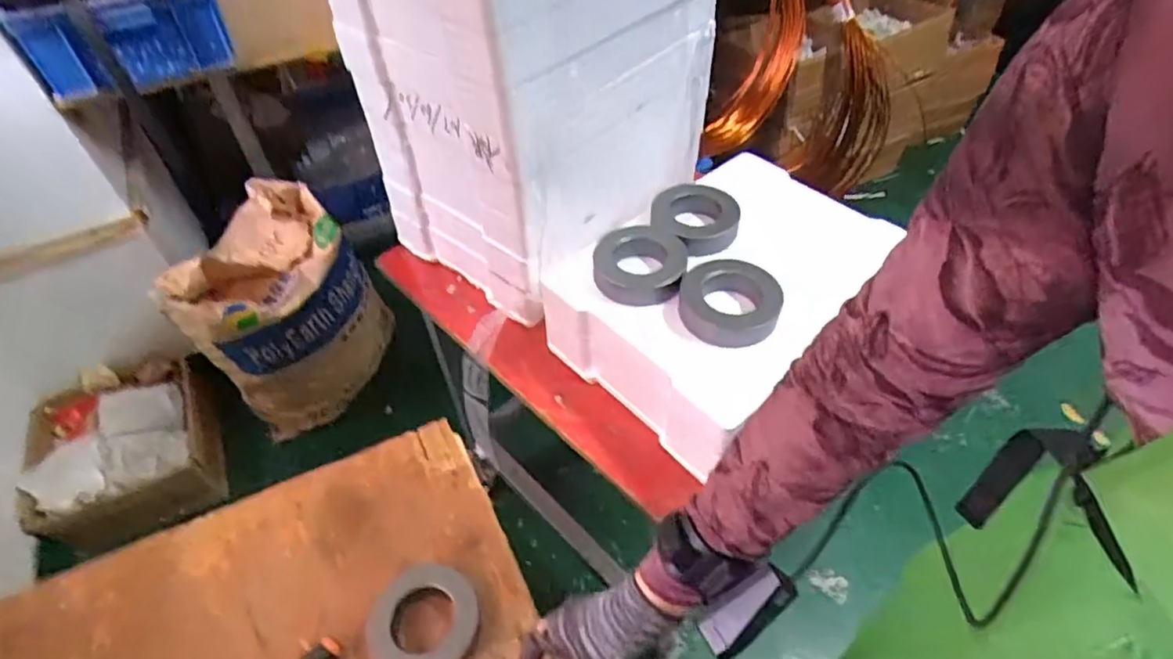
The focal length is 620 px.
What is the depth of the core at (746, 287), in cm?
66.4
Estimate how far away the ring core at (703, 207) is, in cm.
75.6
